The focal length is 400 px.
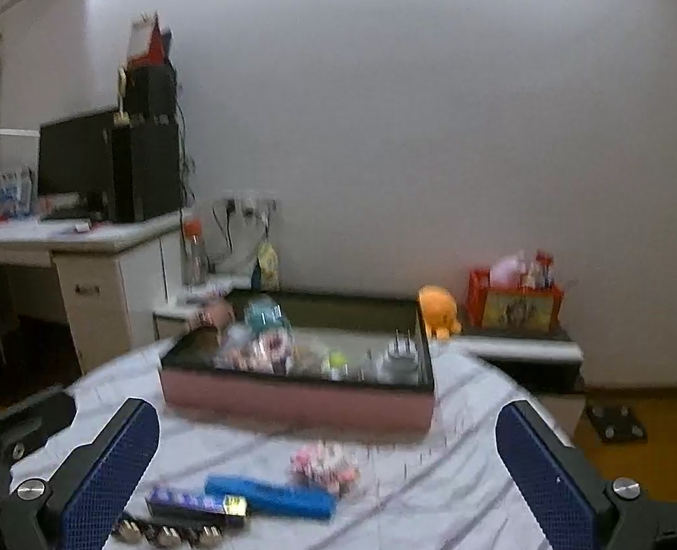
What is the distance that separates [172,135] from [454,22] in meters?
1.12

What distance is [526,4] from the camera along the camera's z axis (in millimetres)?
1144

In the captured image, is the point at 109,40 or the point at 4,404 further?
the point at 109,40

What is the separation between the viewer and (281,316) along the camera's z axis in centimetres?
51.8

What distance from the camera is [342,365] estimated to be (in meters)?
0.44

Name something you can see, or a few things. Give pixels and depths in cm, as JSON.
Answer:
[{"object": "low cabinet", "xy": [517, 344], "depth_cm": 120.1}, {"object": "pink hair clip", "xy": [323, 462], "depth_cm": 29.6}, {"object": "blue bar", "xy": [270, 497], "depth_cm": 26.6}, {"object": "white desk", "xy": [69, 247], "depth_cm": 108.8}, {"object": "pink box", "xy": [293, 400], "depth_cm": 36.9}, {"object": "small dark blue box", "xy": [195, 503], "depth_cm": 24.8}]

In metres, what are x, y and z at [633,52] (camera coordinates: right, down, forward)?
(1.183, -0.899, 1.109)

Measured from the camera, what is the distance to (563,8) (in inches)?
44.06

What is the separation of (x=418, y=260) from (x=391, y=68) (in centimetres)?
71.5

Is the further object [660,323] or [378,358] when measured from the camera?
[660,323]

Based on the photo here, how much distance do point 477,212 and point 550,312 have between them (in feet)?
1.46

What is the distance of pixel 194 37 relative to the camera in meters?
1.36

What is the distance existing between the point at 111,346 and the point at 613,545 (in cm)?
140.6

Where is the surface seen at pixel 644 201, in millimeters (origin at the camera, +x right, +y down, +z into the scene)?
(1240, -307, 1276)

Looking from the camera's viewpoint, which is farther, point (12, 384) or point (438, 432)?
point (12, 384)

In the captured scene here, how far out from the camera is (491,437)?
1.148 feet

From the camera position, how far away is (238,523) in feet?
0.81

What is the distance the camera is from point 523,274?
133.4 centimetres
